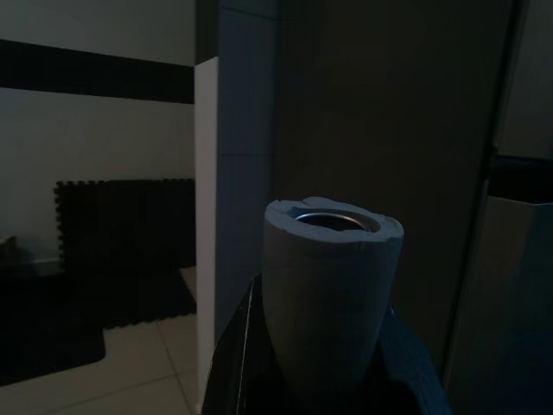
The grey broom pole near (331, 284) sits 0.059m from the camera.
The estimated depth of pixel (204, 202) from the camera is 0.794m.
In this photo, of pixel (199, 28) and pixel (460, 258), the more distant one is pixel (199, 28).
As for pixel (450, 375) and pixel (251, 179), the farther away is pixel (251, 179).
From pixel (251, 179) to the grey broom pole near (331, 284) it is 0.709m.
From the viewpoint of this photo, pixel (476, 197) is 0.356m away.
